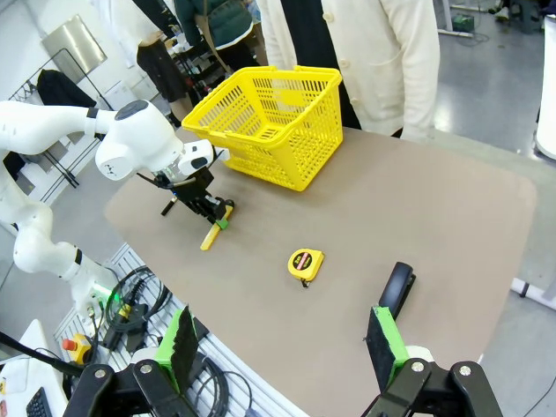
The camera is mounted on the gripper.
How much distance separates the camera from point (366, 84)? Close to 68.8 cm.
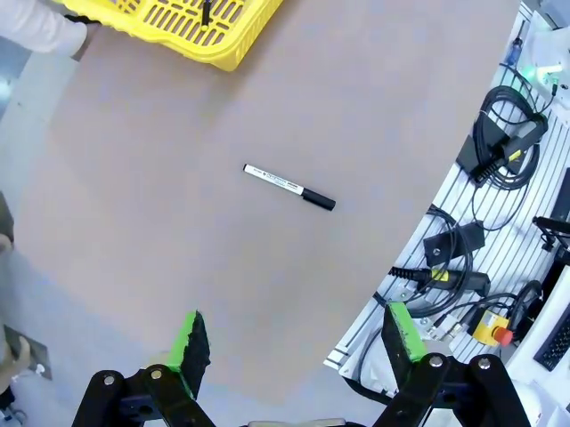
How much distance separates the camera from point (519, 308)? Close to 62.6 cm.
